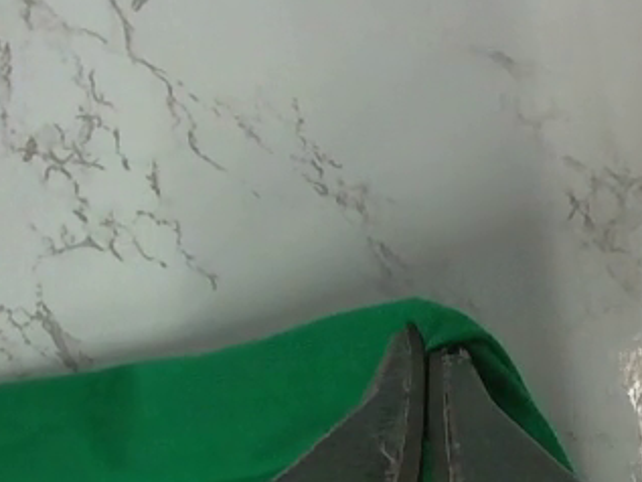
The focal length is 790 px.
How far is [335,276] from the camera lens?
0.732 feet

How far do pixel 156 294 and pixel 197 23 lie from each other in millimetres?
78

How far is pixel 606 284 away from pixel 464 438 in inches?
4.93

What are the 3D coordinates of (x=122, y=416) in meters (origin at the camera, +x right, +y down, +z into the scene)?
(-0.058, 0.052, 0.247)

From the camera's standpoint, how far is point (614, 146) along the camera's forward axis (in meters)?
0.201

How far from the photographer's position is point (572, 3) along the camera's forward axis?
0.202m

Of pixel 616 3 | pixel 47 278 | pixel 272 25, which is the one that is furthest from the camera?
pixel 47 278

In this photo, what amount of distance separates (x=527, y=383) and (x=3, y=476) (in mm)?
166

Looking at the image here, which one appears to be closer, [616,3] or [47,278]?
[616,3]

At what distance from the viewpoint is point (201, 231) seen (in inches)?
9.20

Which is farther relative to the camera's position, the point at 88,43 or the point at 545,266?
the point at 88,43

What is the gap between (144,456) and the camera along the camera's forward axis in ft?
0.812

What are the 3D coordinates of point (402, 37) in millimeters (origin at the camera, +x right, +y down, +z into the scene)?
(22, -56, 215)

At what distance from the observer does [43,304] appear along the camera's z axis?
0.248 m

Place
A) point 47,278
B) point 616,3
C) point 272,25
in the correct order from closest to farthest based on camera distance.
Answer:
1. point 616,3
2. point 272,25
3. point 47,278

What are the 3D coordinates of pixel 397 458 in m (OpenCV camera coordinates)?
(0.009, 0.024, 0.088)

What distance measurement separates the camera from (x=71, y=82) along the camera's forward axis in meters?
0.243

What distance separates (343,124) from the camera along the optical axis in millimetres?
221

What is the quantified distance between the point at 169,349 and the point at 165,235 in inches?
1.29

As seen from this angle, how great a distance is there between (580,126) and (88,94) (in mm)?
141

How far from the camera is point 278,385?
0.232 meters

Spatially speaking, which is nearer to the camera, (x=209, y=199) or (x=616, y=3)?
(x=616, y=3)
